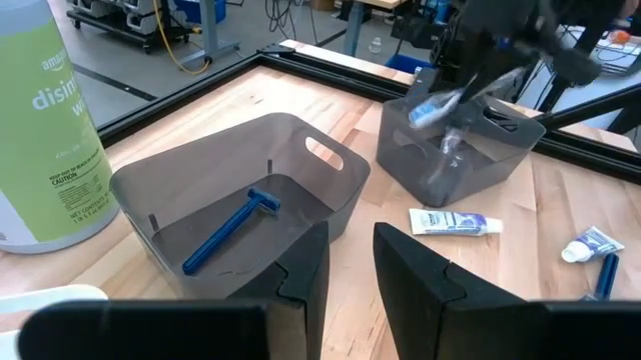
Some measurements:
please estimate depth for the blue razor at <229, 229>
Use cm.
It's 31.2 cm away.
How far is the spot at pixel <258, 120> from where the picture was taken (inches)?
Maybe 13.7 in.
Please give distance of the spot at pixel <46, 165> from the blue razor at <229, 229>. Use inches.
Approximately 5.9 in.
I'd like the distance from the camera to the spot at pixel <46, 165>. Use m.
The spot at pixel <46, 165> sits about 0.244 m away.
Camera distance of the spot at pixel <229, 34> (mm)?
3151 mm from the camera.
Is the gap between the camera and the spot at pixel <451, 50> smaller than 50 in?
Yes
